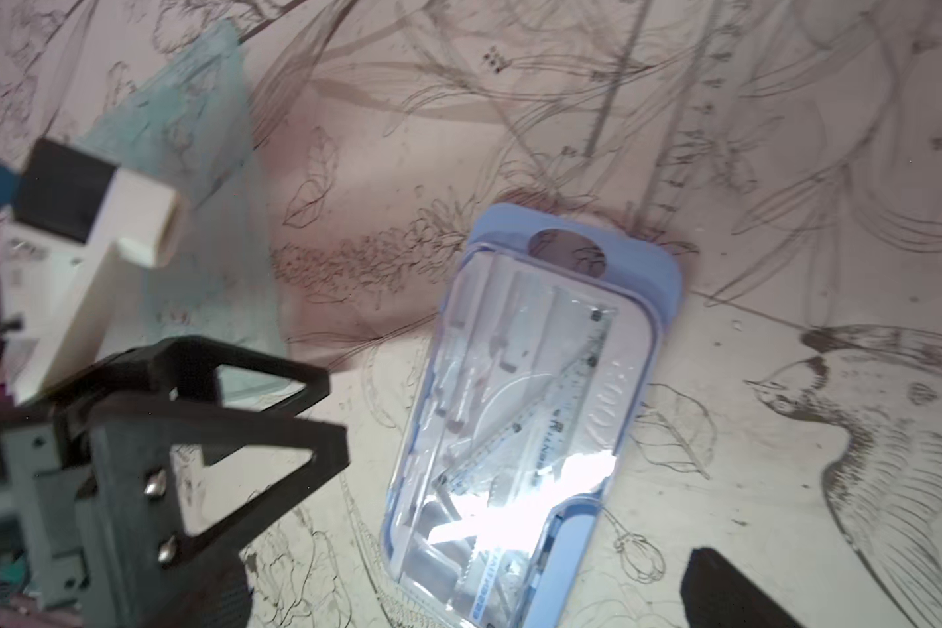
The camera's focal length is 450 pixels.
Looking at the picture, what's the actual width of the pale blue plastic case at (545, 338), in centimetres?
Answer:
~10.4 centimetres
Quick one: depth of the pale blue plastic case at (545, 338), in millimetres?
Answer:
~214 millimetres
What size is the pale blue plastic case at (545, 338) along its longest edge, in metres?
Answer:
~0.202 metres
